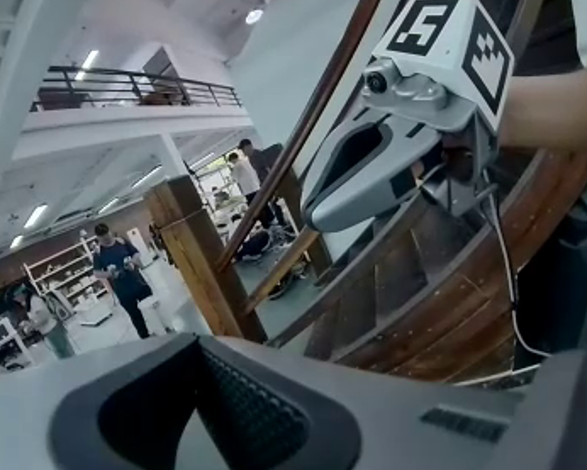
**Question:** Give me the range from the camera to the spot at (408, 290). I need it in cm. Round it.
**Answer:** roughly 109 centimeters

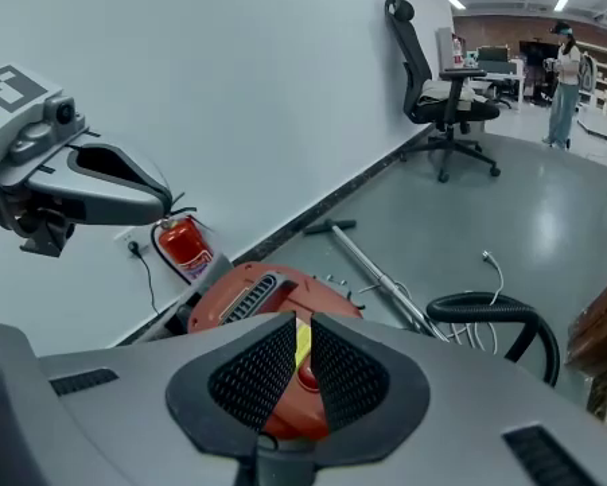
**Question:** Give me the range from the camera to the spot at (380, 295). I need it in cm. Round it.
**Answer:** roughly 71 centimeters

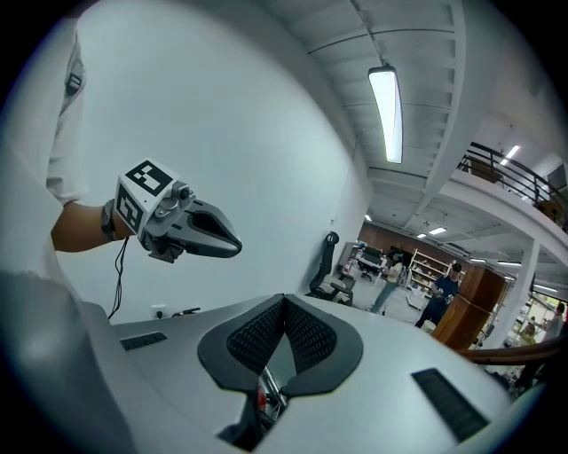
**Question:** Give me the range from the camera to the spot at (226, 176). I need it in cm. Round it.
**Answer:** roughly 68 centimeters

